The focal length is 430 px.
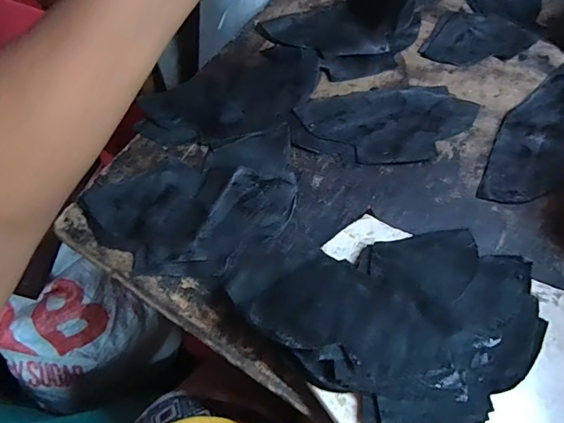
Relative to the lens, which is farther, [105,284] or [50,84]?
[105,284]

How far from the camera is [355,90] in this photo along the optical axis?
1.544 ft

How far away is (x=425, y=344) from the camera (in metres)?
0.305

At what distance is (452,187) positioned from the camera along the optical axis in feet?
1.370

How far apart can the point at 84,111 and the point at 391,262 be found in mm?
240

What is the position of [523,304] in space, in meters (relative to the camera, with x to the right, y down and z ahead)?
(0.183, 0.069, 0.324)

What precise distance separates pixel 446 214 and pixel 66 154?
1.067 feet

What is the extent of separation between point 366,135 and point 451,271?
170 mm

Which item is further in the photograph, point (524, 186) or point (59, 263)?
point (59, 263)

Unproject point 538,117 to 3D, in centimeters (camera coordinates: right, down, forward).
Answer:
(27.5, -10.1, 44.7)

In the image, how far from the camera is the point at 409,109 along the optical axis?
1.488 feet

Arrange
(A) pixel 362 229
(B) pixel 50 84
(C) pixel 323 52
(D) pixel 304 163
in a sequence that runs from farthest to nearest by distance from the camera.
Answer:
(C) pixel 323 52
(D) pixel 304 163
(A) pixel 362 229
(B) pixel 50 84

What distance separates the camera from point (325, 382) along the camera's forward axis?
310 mm

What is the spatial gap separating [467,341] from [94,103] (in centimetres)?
29.3

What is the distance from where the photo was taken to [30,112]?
0.751ft

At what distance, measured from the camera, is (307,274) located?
33.9 cm

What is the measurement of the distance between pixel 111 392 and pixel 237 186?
2.040 ft

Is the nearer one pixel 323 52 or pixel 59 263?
pixel 323 52

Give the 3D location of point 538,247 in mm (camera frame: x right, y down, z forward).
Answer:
(233, 32, 385)

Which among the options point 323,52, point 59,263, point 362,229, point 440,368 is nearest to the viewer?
point 440,368

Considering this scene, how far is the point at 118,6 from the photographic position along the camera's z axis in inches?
8.91

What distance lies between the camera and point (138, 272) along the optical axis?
38.3 cm

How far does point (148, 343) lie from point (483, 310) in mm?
662
